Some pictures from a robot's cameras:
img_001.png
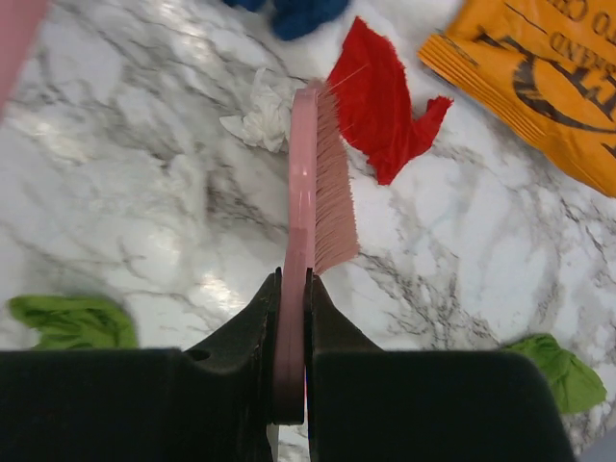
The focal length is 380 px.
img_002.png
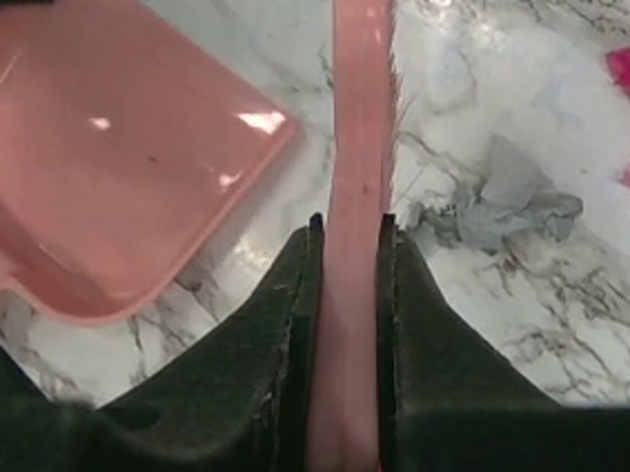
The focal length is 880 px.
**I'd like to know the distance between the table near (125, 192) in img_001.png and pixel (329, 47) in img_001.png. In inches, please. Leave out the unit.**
6.0

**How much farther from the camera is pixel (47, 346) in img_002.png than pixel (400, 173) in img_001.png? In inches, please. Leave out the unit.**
5.7

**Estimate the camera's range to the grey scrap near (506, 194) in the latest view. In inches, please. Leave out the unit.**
14.0

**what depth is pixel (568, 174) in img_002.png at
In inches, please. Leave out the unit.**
13.8

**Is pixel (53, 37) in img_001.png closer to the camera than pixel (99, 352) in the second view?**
Yes.

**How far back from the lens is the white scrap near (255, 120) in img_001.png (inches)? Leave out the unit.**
9.2

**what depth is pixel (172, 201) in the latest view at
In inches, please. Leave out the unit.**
15.4

